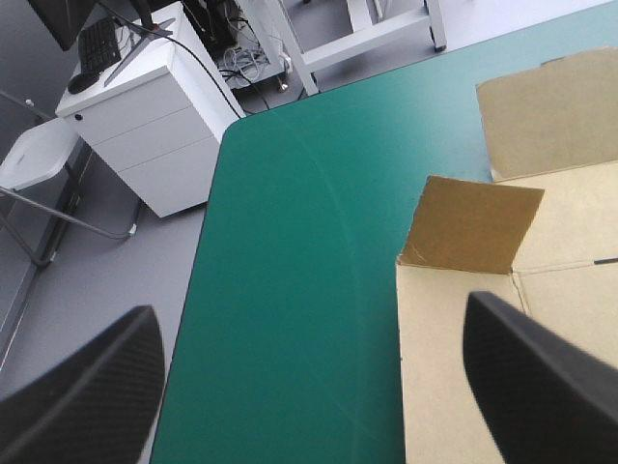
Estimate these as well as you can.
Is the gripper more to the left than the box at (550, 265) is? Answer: yes
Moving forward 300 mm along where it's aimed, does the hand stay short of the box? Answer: no
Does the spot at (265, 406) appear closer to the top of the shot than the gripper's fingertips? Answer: no
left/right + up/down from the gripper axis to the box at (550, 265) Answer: right 205 mm, then down 115 mm
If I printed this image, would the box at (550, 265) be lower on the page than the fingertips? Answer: no
